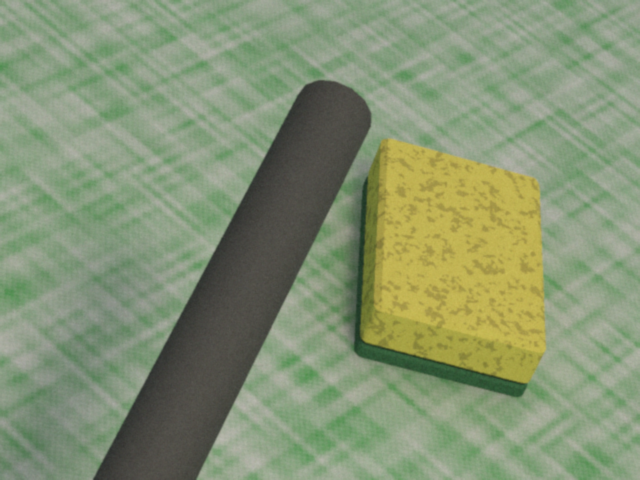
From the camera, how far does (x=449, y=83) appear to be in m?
0.908

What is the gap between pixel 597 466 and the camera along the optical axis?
771mm

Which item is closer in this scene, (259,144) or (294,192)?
(294,192)

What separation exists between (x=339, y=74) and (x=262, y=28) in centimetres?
3.5

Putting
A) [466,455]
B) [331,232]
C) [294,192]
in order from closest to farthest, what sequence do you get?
1. [294,192]
2. [466,455]
3. [331,232]

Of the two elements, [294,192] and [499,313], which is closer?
[294,192]

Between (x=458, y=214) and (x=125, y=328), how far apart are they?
0.129 m

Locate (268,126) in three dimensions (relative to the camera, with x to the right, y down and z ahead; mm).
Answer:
(-19, -41, 854)

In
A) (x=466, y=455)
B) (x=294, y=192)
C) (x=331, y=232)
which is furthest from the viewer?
(x=331, y=232)

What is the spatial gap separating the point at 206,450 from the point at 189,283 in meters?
0.221

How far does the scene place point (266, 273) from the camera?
58.9cm

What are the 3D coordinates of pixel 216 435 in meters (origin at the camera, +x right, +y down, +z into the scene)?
(-0.025, 0.047, 0.565)

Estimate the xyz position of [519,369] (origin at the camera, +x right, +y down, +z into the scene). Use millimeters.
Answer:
(66, 43, 775)

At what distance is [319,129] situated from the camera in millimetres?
622

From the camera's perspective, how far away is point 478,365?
2.541ft

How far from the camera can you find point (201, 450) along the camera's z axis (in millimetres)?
557

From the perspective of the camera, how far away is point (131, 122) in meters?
0.832

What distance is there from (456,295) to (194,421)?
9.17 inches

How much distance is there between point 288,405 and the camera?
0.749 metres

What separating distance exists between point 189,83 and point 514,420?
0.182 m

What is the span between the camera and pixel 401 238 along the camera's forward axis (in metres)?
0.789
